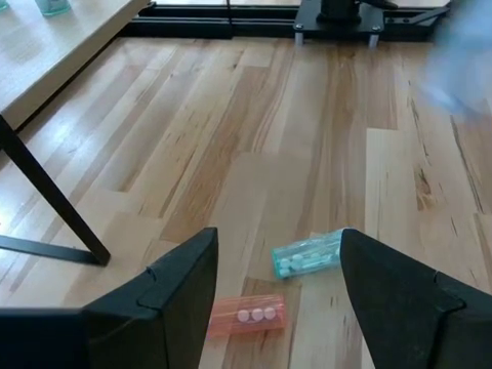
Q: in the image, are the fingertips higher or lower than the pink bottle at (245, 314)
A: Higher
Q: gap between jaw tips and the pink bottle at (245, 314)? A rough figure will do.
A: Approximately 14 cm
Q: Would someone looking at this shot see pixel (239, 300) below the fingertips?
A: Yes
